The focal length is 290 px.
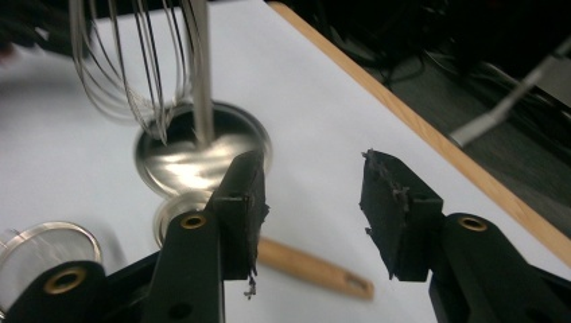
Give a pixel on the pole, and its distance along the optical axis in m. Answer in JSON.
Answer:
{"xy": [201, 69], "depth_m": 0.245}

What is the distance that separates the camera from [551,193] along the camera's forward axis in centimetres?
129.7

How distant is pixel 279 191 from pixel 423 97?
1.496m

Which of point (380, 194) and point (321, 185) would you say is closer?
point (380, 194)

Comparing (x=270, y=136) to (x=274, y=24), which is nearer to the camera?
(x=270, y=136)

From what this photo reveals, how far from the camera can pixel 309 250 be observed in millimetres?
279

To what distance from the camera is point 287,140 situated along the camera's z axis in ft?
1.172

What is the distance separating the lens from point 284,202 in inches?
12.04

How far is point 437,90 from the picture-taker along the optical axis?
161.0 centimetres

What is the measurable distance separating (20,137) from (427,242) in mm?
384

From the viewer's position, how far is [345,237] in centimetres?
29.4

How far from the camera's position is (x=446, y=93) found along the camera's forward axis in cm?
161.4

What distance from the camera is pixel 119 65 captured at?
1.254 feet

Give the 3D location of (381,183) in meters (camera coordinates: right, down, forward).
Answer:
(0.029, 0.007, 0.087)

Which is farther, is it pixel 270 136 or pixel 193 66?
pixel 270 136

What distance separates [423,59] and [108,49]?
182.4cm

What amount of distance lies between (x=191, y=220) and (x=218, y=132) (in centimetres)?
27.7

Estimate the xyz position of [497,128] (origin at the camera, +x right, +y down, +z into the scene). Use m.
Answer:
(1.102, -0.169, 1.507)
